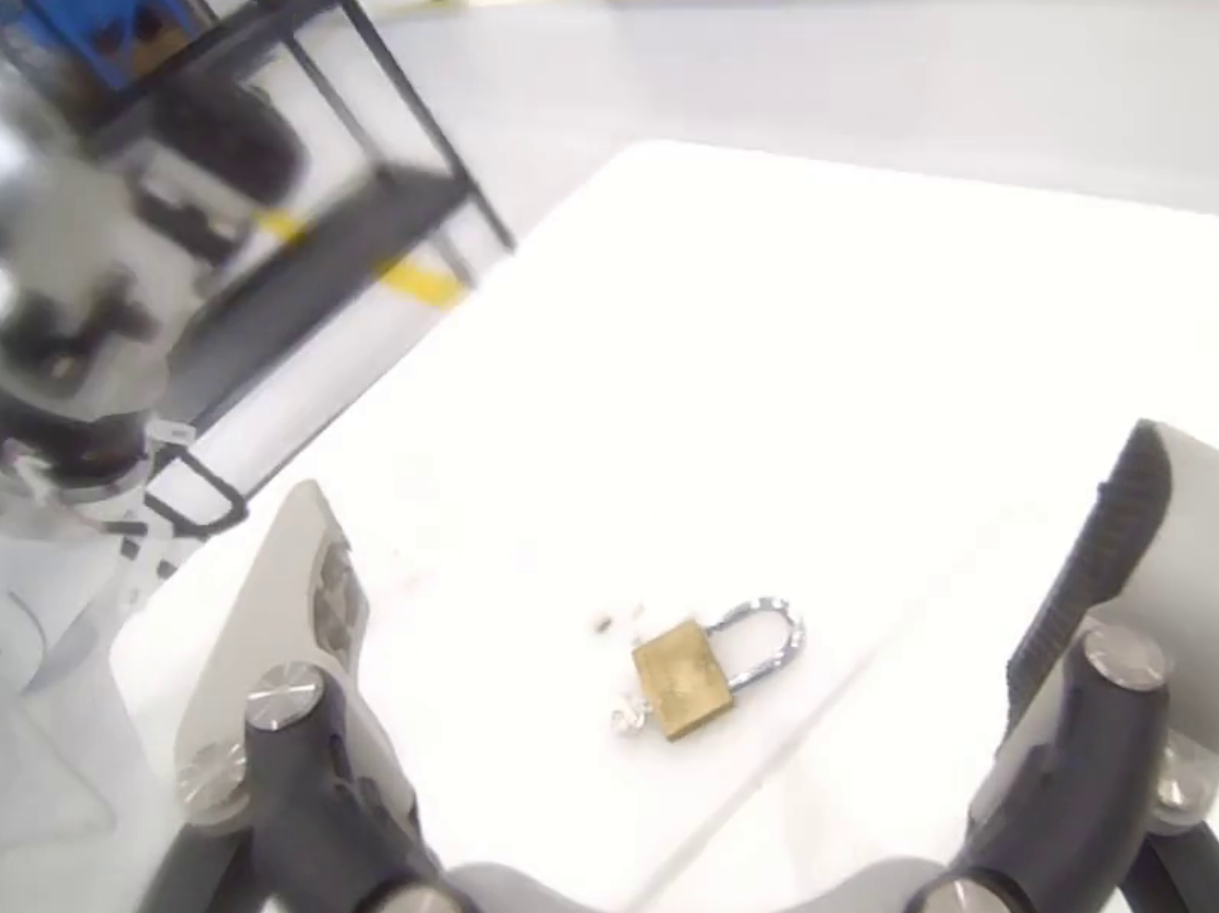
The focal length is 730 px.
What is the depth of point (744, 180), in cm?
57.5
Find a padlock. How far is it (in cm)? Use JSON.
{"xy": [681, 674], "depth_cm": 32.6}
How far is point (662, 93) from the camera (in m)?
2.169
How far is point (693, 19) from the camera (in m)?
2.389
